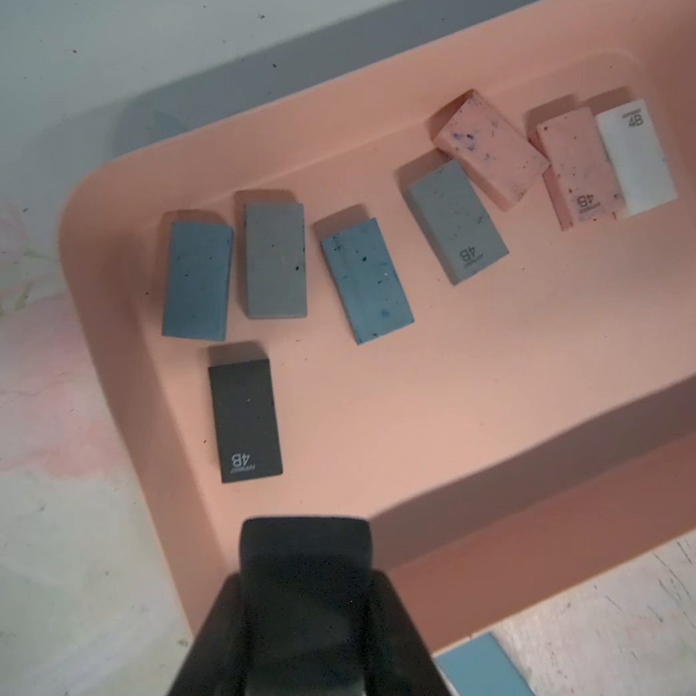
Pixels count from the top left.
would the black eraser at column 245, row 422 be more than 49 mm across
no
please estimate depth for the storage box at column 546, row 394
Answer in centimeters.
approx. 19.6 cm
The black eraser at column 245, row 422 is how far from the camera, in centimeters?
approx. 18.0 cm
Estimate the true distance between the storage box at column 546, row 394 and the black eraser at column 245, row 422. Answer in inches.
approx. 5.1 in
